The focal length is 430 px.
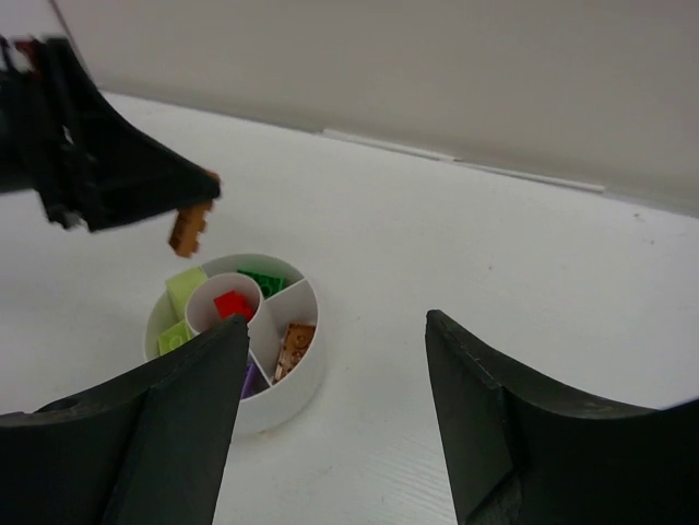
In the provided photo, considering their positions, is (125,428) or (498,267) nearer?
(125,428)

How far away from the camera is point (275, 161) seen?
64.9 cm

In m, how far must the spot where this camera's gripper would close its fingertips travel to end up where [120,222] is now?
0.176

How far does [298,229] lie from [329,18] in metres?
0.283

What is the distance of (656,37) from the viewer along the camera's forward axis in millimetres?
441

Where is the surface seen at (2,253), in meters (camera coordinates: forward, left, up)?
(0.559, 0.457, 0.016)

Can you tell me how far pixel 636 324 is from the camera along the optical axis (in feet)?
1.456

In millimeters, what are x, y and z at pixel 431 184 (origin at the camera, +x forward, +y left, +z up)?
(596, -111, 112)

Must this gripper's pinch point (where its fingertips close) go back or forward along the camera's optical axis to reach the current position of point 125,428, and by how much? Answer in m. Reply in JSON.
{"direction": "back", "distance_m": 0.080}

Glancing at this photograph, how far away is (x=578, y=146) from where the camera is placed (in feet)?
1.832

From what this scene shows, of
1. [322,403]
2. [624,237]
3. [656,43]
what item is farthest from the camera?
[624,237]

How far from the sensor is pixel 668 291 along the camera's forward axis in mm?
467

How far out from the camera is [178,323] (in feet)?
1.234

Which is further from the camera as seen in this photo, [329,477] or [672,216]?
[672,216]

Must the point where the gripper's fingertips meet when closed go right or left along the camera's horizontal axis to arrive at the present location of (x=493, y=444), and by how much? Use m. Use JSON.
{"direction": "right", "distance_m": 0.031}

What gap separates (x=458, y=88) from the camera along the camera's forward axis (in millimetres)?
567

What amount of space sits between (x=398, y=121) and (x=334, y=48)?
0.444 ft

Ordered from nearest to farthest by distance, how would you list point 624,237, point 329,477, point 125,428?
point 125,428 < point 329,477 < point 624,237

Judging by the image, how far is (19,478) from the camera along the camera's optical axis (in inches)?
2.04

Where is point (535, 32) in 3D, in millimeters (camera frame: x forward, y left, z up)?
(482, -208, 263)

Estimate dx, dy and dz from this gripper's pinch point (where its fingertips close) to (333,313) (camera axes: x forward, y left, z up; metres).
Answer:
(0.323, 0.014, -0.033)

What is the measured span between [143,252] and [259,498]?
1.109 feet

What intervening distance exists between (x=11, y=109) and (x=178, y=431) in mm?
209

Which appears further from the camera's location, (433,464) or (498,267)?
(498,267)

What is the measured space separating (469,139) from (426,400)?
1.266 feet

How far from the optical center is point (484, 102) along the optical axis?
56.6 centimetres

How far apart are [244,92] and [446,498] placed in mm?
661
